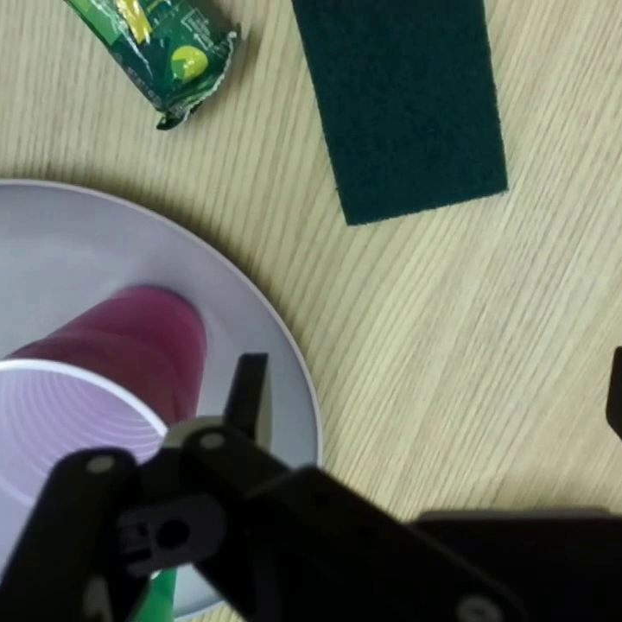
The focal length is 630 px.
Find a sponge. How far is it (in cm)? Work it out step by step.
Pixel: (395, 53)
Edges: (319, 113), (492, 75)
Apparent span = √((492 − 319)² + (113 − 75)²) = 177 px
True span ≈ 6.9 cm
Distance = focal length × true span / apparent span = 630 × 6.9 / 177 = 24.6 cm
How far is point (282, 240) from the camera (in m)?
0.295
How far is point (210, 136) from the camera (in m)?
0.280
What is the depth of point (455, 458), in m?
0.334
